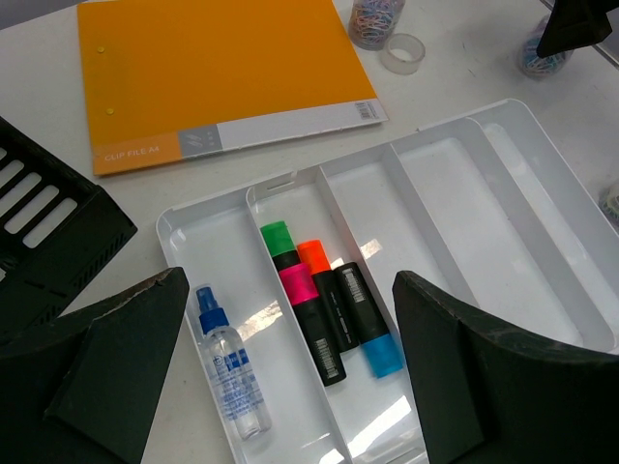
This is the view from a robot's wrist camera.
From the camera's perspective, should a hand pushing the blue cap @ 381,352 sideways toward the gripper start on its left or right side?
right
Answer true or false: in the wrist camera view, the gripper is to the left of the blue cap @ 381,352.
true
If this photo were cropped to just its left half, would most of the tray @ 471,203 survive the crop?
no
